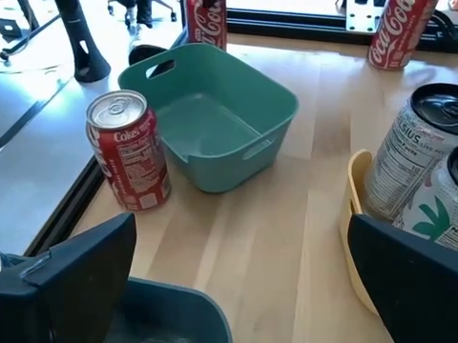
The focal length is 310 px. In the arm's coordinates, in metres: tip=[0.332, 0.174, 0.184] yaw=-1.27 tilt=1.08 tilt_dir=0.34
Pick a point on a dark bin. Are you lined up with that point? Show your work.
Dark bin: at (173, 305)
Spot straight below the gripper: (234, 325)
Error right in the image ≈ -0.044 m
Error up in the image ≈ 0.021 m
Image right, in the arm's axes = (cos(yaw), sin(yaw)) = (cos(-1.27), sin(-1.27)) = (0.296, -0.955)
Image up, in the arm's axes = (-sin(yaw), cos(yaw)) = (0.955, 0.296)
Move = error right · image right + error up · image up = -0.044 · (0.296, -0.955) + 0.021 · (0.955, 0.296) = (0.007, 0.048) m
New position = tip + move = (0.332, 0.174) + (0.007, 0.048) = (0.339, 0.222) m
Length of the move = √(0.007² + 0.048²) = 0.049 m
Lined up (within 0.02 m)? 0.049 ≥ 0.02, so no
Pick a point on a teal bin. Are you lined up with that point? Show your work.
Teal bin: at (220, 113)
Spot straight below the gripper: (234, 325)
Error right in the image ≈ 0.000 m
Error up in the image ≈ 0.308 m
Image right, in the arm's axes = (cos(yaw), sin(yaw)) = (cos(-1.27), sin(-1.27)) = (0.296, -0.955)
Image up, in the arm's axes = (-sin(yaw), cos(yaw)) = (0.955, 0.296)
Move = error right · image right + error up · image up = 0.000 · (0.296, -0.955) + 0.308 · (0.955, 0.296) = (0.294, 0.091) m
New position = tip + move = (0.332, 0.174) + (0.294, 0.091) = (0.626, 0.265) m
Length of the move = √(0.294² + 0.091²) = 0.308 m
Lined up (within 0.02 m)? 0.308 ≥ 0.02, so no
